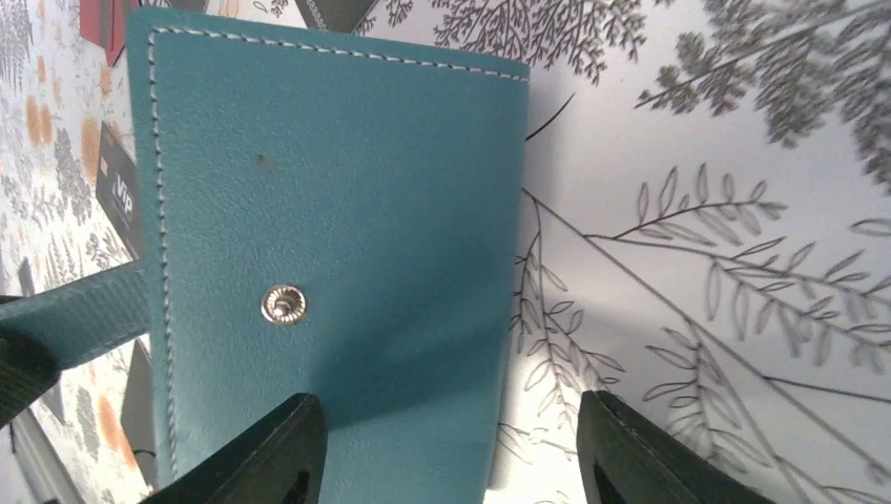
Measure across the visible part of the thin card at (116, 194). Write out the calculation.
Real size ≈ 6.6 cm
Opposite edges: (108, 127), (123, 241)
Size in the image = √((123 − 108)² + (241 − 127)²) = 115 px
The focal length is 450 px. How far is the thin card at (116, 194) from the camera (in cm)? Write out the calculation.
Distance from the camera = focal length × real size ÷ size in the image = 450 × 6.6 ÷ 115 = 25.8 cm
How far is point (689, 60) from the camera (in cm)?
7.9
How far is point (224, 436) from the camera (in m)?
0.09
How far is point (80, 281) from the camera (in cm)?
9.9
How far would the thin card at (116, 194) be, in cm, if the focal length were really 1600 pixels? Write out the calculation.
Distance from the camera = focal length × real size ÷ size in the image = 1600 × 6.6 ÷ 115 = 91.8 cm
